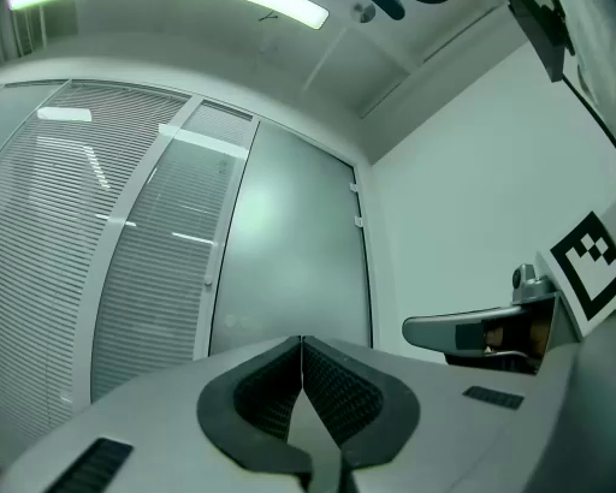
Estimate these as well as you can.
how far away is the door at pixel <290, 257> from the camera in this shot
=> 34.2 in
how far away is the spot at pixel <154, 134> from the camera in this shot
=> 27.2 in
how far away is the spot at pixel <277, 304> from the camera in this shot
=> 29.6 in
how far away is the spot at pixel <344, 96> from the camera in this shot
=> 78.4 in
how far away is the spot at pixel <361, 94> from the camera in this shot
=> 77.7 in
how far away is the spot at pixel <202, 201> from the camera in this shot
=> 28.7 in
